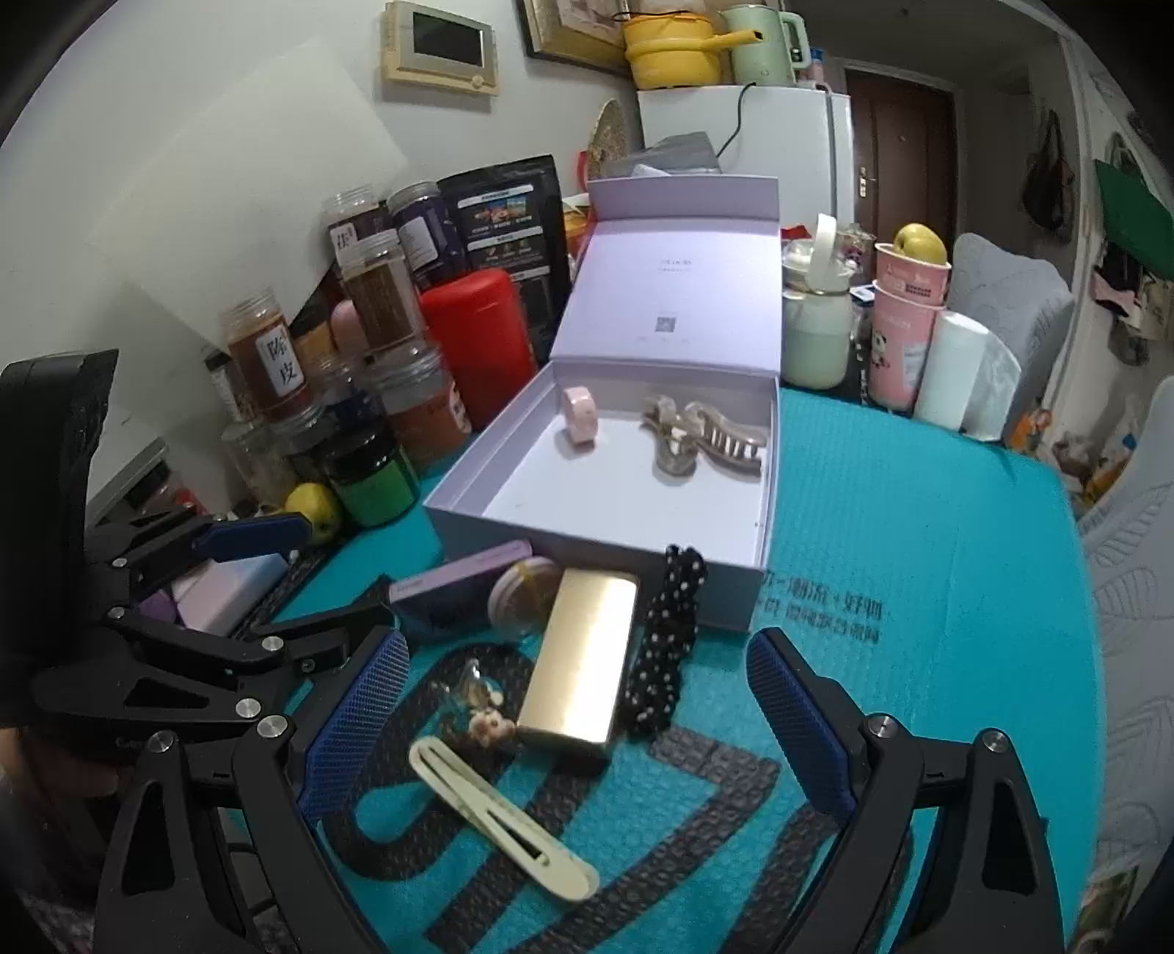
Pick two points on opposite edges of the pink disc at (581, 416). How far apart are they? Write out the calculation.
Real size ≈ 5.5 cm
Endpoints: (574, 387), (588, 446)
Size in pixels = √((588 − 574)² + (446 − 387)²) = 61 px
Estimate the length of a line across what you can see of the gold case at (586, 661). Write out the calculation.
Real size ≈ 4.4 cm
Endpoints: (539, 653), (625, 669)
Size in pixels = √((625 − 539)² + (669 − 653)²) = 87 px
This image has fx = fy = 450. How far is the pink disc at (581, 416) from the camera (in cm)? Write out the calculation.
Distance = focal length × real size ÷ size in pixels = 450 × 5.5 ÷ 61 = 40.6 cm
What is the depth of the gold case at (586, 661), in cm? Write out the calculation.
Distance = focal length × real size ÷ size in pixels = 450 × 4.4 ÷ 87 = 22.8 cm
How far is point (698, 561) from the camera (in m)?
0.215
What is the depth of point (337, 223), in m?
0.345
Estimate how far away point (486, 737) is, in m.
0.202
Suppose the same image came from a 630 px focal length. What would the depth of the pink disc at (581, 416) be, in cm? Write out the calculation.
Distance = focal length × real size ÷ size in pixels = 630 × 5.5 ÷ 61 = 56.8 cm
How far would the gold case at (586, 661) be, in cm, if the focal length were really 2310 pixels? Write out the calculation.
Distance = focal length × real size ÷ size in pixels = 2310 × 4.4 ÷ 87 = 116.8 cm
